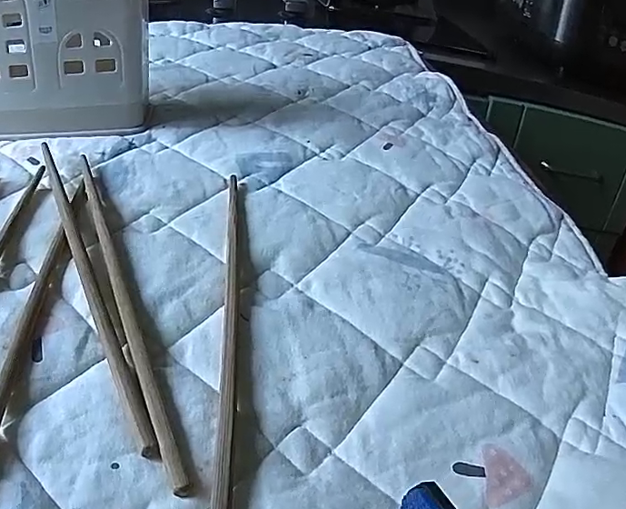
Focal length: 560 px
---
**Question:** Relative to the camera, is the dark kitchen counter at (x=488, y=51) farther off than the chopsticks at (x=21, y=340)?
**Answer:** yep

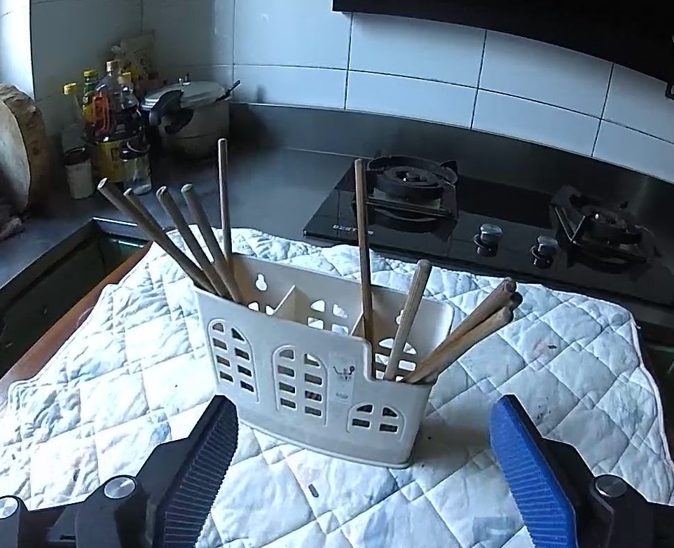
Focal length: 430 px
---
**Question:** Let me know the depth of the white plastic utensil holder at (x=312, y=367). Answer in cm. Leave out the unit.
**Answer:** 30.8

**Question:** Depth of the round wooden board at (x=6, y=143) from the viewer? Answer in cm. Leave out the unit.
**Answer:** 67.8

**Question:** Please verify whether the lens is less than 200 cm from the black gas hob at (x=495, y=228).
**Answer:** yep

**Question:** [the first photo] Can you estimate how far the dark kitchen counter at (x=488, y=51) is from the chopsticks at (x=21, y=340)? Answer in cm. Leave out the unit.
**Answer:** 87.1

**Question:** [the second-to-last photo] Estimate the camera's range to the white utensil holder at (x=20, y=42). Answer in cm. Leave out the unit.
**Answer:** 33.0

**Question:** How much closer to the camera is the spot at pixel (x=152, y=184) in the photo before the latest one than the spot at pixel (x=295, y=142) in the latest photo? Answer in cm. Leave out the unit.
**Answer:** 80.1

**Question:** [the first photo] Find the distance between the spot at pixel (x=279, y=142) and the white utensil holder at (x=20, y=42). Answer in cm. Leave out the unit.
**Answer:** 19.7

